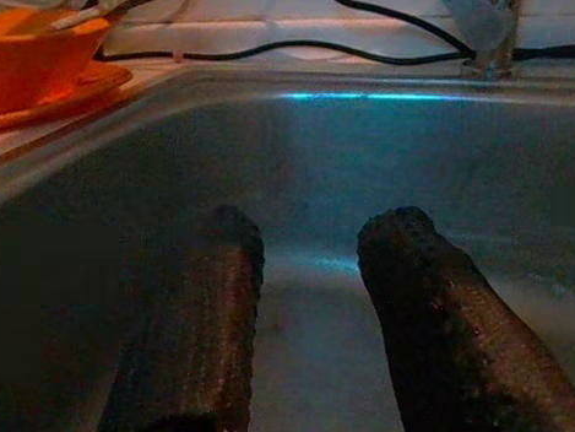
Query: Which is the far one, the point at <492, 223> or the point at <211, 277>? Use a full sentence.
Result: Of the point at <492, 223> and the point at <211, 277>, the one sitting further away is the point at <492, 223>.
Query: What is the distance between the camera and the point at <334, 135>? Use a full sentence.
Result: From the lens, the point at <334, 135> is about 0.398 metres away.
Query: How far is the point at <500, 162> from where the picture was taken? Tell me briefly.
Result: The depth of the point at <500, 162> is 0.368 metres.
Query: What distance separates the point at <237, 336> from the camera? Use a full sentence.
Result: Looking through the camera, the point at <237, 336> is about 0.064 metres away.
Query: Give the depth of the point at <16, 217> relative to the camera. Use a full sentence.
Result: Measured from the camera, the point at <16, 217> is 0.258 metres away.
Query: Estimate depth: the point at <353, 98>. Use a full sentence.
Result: The distance between the lens and the point at <353, 98> is 0.385 metres.
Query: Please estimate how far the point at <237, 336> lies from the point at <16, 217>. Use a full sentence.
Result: The point at <237, 336> and the point at <16, 217> are 0.238 metres apart.
